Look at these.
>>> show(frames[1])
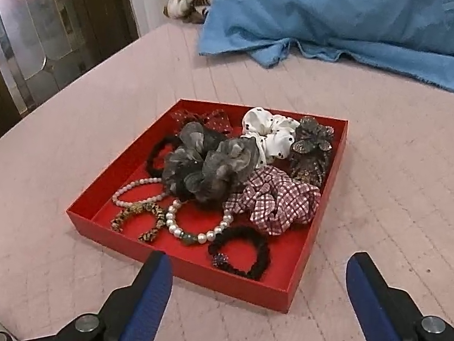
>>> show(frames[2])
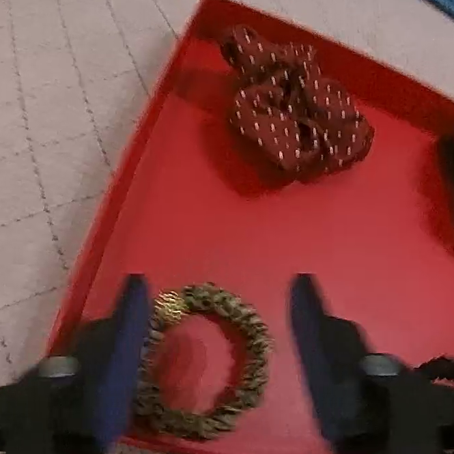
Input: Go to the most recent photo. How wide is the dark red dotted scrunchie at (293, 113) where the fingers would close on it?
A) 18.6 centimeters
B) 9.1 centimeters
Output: B
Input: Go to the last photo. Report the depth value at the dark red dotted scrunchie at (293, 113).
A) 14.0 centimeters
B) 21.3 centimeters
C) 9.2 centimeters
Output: B
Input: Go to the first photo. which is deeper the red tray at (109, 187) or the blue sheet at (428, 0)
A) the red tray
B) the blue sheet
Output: B
